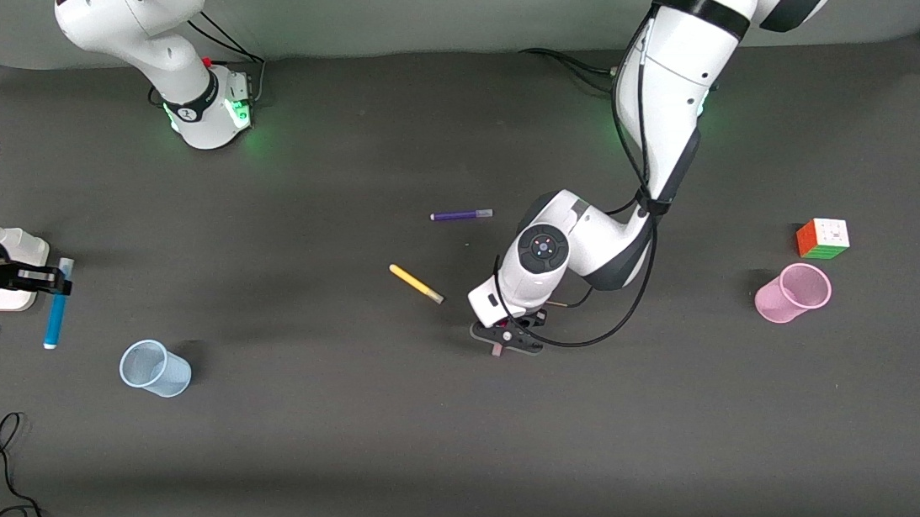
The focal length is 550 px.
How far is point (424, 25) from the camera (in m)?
1.274
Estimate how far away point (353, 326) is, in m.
1.105
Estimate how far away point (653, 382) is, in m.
1.035
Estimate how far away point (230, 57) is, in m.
1.360
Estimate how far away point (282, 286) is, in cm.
114.1
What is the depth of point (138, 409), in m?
1.056
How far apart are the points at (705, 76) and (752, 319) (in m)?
0.617
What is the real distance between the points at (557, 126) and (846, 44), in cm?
71.7
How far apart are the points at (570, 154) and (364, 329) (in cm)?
60.1
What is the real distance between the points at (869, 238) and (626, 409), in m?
0.629
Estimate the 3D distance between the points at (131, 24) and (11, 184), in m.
0.582
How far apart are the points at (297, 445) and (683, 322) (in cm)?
78.0
